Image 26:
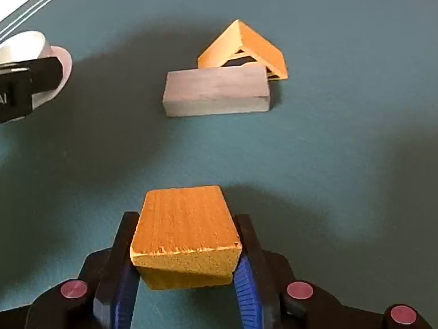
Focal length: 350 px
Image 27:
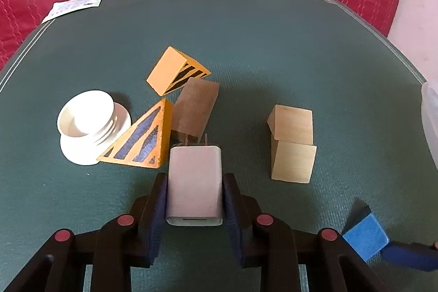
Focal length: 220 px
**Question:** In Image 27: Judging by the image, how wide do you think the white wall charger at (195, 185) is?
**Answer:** approximately 2.9 centimetres

